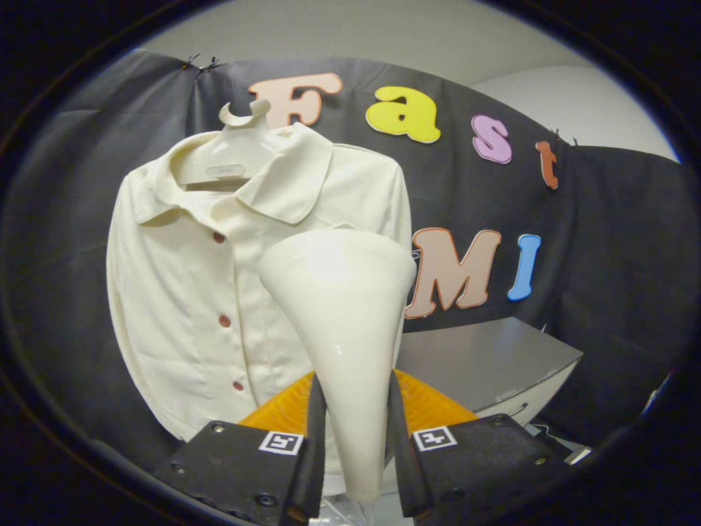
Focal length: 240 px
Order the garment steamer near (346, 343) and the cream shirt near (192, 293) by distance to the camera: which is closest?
the garment steamer
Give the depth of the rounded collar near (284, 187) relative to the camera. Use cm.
22 cm
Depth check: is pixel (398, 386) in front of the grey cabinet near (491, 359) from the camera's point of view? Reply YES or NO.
YES
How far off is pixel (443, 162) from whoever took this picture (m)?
0.61 m
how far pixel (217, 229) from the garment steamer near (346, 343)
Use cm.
17 cm
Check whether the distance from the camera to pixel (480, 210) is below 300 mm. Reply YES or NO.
NO
